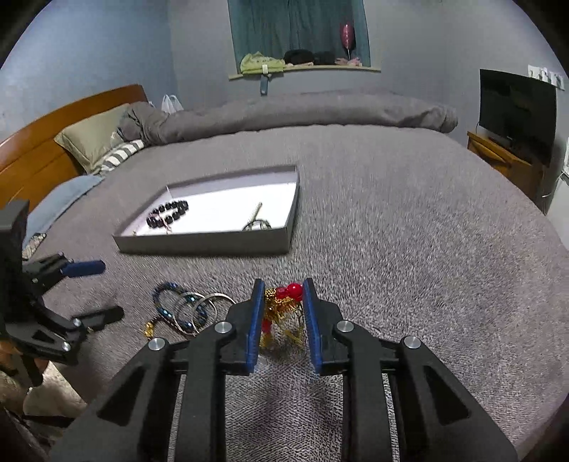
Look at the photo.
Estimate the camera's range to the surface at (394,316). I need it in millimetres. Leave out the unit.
168

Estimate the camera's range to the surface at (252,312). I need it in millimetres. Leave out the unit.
90

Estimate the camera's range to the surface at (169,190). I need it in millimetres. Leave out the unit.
428

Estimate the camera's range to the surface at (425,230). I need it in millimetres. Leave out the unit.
234

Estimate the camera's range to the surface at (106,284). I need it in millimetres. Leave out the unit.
230

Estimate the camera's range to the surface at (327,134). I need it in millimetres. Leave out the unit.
652

